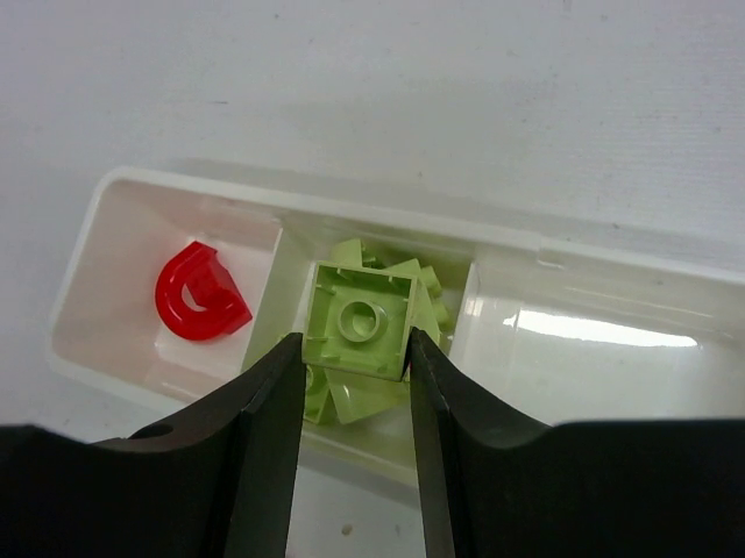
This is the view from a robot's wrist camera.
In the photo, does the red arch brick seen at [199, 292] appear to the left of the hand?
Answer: Yes
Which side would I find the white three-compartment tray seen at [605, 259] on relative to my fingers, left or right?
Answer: Right
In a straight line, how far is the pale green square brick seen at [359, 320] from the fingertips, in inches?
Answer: Around 0.5 inches
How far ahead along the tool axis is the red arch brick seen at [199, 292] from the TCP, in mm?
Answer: Around 65 millimetres
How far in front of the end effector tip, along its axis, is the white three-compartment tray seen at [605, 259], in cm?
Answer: Around 2.0 centimetres
